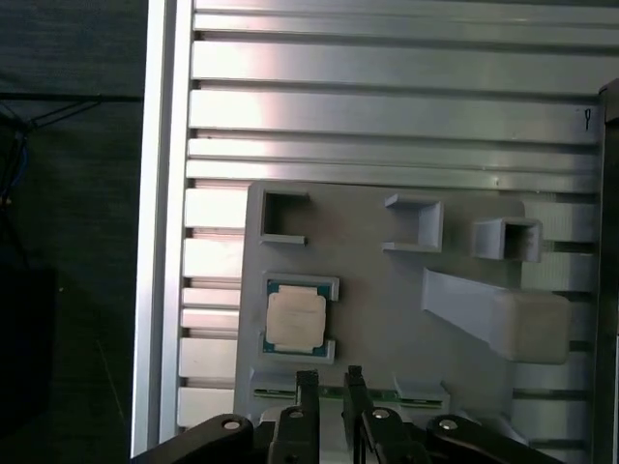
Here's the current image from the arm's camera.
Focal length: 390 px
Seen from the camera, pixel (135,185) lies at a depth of 45.9 in.
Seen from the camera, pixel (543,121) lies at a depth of 12.1 in.
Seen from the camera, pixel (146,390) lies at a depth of 12.0 in.
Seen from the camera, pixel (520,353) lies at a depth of 6.2 in.
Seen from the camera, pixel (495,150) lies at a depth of 12.1 in.
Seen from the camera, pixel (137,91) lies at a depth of 46.9 in.
